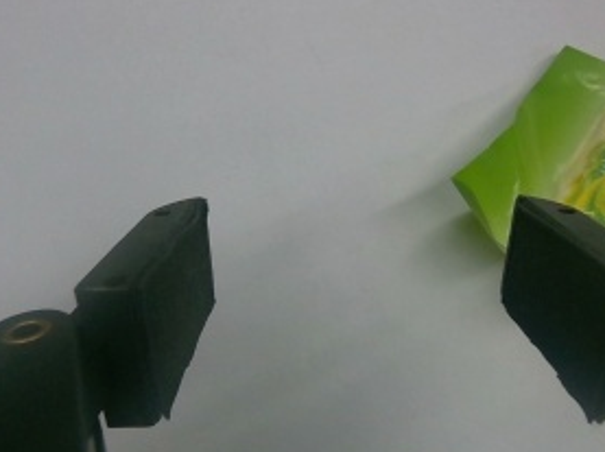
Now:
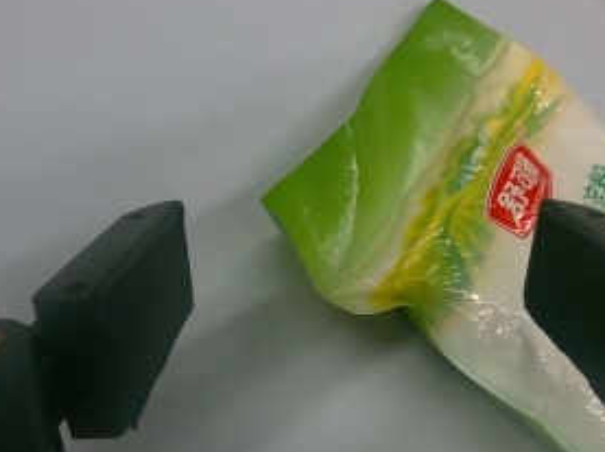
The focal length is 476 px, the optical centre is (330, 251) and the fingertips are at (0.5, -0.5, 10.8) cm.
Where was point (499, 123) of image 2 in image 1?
out of view
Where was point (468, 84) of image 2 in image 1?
[601, 105]
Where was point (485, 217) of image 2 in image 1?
out of view
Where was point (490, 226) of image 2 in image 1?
out of view
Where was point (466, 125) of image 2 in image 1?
[602, 133]
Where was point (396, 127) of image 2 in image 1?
[544, 137]
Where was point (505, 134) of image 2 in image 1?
out of view
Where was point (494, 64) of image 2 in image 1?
out of view
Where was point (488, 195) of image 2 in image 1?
out of view
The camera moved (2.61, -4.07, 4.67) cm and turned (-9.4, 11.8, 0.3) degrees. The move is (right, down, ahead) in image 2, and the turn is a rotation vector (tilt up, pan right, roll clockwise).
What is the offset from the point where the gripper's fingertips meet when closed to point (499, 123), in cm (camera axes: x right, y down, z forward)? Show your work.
Match in image 1: out of view, so can't triangulate
Depth ~ 17.0 cm
Right of the camera = (x - centre x) * depth / focal length = (499 - 330) * 17.0 / 476 = 6.0 cm
Down from the camera = (y - centre y) * depth / focal length = (123 - 251) * 17.0 / 476 = -4.6 cm
Offset = (right, down, depth) - fingertips = (6.0, -4.6, 17.0) - (0.5, -0.5, 10.8) = (5.5, -4.1, 6.2) cm
If I closed now, would that point be between the fingertips? no
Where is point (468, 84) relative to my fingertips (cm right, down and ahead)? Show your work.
Match in image 1: (601, 105)
Lens distortion: small
Without the rotation = (601, 105) rotated by (9.4, -11.8, -0.3) degrees = (495, 31)
Shift in y = 31 - 84 = -53 px
Pixels from centre = 31 - 251 = -220 px
Depth = (focal length * move down - pixels from centre * move ahead) / shift = (476 * (-4.07) - (-220) * 4.67) / (-53) = (-1937.32 - (-1027.4)) / (-53) = -909.92 / (-53) = 17.2 cm
Right of the camera = (x - centre x) * depth / focal length = (468 - 330) * 17.2 / 476 = 5.0 cm
Down from the camera = (y - centre y) * depth / focal length = (84 - 251) * 17.2 / 476 = -6.0 cm
Offset = (right, down, depth) - fingertips = (5.0, -6.0, 17.2) - (0.5, -0.5, 10.8) = (4.5, -5.5, 6.4) cm
If I closed now, would that point be between the fingertips? no
